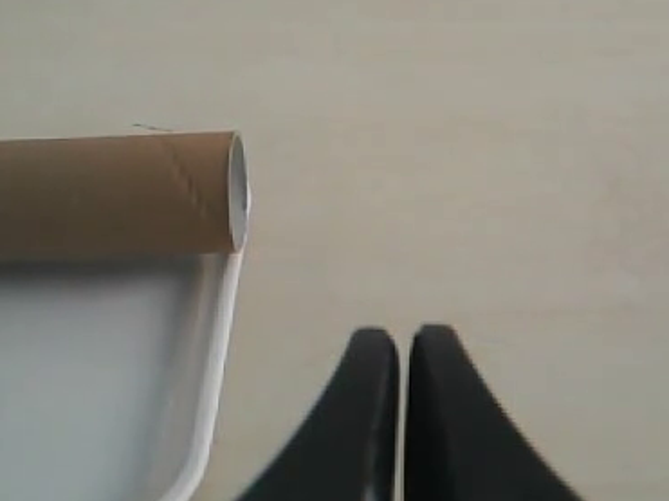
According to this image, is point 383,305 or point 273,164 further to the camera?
point 273,164

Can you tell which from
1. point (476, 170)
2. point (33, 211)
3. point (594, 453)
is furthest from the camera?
point (476, 170)

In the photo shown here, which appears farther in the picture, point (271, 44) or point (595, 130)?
point (271, 44)

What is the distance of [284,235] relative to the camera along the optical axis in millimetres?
408

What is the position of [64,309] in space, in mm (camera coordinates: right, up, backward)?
(-110, -23, -382)

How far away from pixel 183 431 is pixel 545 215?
188mm

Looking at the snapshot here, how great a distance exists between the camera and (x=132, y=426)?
33.7 centimetres

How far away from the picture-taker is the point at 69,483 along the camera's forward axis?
0.321 m

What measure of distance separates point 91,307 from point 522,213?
0.636ft

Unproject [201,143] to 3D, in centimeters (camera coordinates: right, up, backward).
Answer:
(-5.3, 4.3, -36.0)

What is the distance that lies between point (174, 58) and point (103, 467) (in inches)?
11.06

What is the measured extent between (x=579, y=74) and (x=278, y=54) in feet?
0.591

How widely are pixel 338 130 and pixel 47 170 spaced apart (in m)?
0.163

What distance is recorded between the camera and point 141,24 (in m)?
0.565

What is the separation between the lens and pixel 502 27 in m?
0.550

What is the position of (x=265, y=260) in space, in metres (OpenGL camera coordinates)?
(-0.030, -0.004, -0.397)

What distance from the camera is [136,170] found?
1.159 feet

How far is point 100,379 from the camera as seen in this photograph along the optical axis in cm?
35.3

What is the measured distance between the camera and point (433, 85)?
1.644ft

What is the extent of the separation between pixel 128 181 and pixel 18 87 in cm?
19.7

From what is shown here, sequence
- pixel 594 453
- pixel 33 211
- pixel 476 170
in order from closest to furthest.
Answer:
pixel 594 453, pixel 33 211, pixel 476 170

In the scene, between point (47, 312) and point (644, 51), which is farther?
point (644, 51)

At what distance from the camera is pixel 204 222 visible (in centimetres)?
35.9
